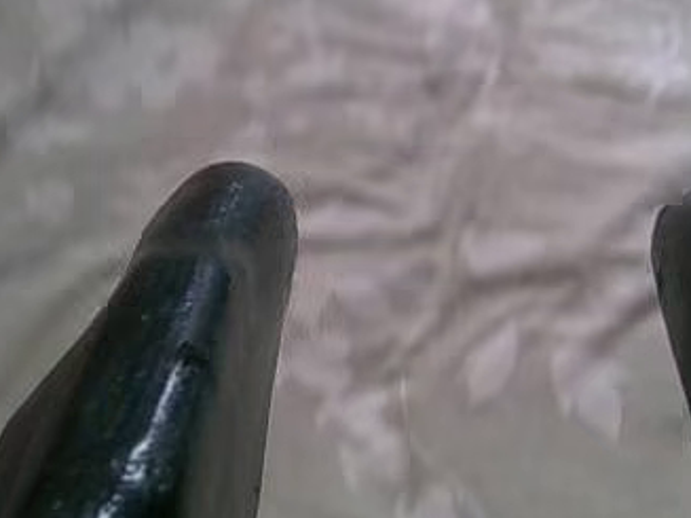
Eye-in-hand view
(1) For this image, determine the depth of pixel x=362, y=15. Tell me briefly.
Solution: Seen from the camera, pixel x=362, y=15 lies at a depth of 47.2 centimetres.
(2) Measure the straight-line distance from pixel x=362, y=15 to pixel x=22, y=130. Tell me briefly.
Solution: The actual distance between pixel x=362, y=15 and pixel x=22, y=130 is close to 18.8 centimetres.
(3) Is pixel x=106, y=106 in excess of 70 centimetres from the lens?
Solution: no
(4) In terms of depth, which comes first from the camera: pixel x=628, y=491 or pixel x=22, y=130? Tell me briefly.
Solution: Between pixel x=628, y=491 and pixel x=22, y=130, the one more in the foreground is pixel x=628, y=491.
